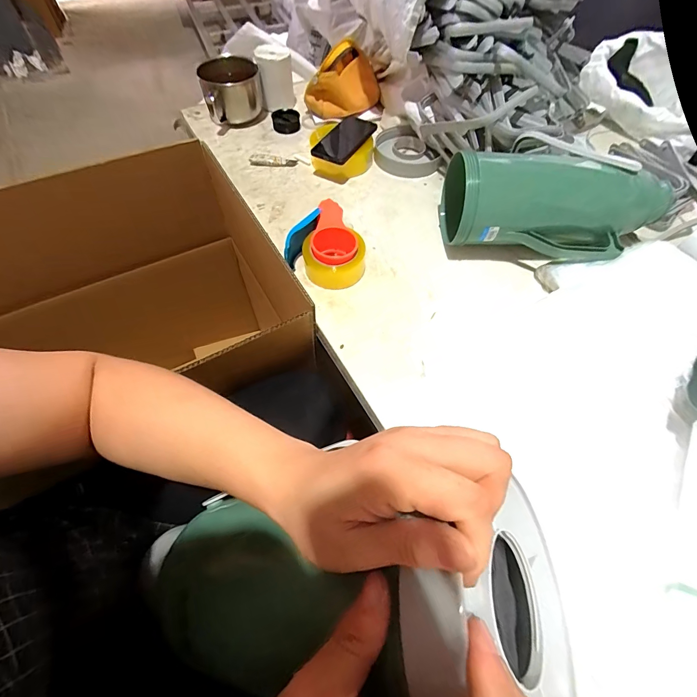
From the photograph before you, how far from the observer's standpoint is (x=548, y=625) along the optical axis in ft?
0.764

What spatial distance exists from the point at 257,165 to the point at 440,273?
19.07 inches

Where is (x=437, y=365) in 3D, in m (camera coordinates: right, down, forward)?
(0.134, 0.026, 0.527)

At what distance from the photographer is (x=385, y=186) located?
78.1 cm

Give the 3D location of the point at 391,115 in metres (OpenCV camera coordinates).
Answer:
(0.105, -0.569, 0.855)

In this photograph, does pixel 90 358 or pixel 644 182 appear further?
pixel 644 182

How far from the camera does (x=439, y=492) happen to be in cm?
15.9

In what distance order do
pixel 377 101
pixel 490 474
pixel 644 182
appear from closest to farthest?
1. pixel 490 474
2. pixel 644 182
3. pixel 377 101

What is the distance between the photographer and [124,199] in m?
0.805

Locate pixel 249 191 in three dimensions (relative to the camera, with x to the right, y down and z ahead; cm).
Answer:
(-21.0, -33.4, 74.4)

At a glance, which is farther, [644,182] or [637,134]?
[637,134]

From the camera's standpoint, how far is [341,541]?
0.172 metres

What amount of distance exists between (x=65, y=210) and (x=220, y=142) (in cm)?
38.5

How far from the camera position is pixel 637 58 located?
97.1cm

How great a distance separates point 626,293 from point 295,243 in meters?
0.540

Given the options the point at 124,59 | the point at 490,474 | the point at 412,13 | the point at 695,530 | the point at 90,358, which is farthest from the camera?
the point at 124,59

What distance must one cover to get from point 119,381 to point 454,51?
78.4cm

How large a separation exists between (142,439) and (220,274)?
76.0cm

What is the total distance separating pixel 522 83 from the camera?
0.706m

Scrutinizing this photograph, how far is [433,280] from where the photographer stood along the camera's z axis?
2.056 ft

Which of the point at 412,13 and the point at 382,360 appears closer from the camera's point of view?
the point at 382,360

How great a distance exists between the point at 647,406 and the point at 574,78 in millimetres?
768

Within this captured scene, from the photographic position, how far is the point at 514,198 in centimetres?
58.3
